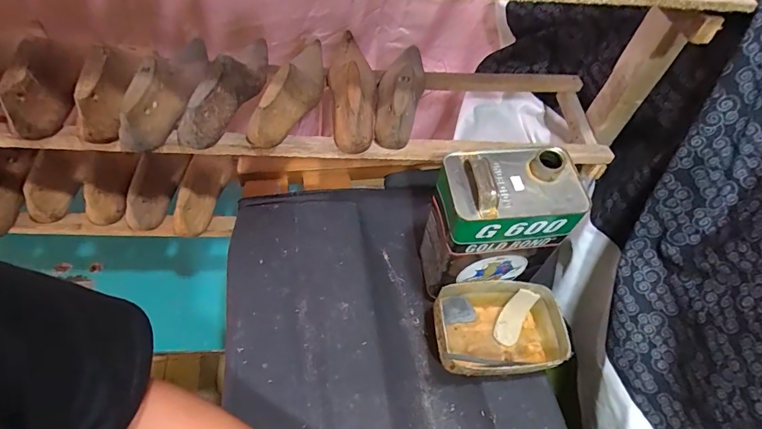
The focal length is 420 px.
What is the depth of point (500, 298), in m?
0.57
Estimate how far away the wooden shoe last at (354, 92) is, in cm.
63.9
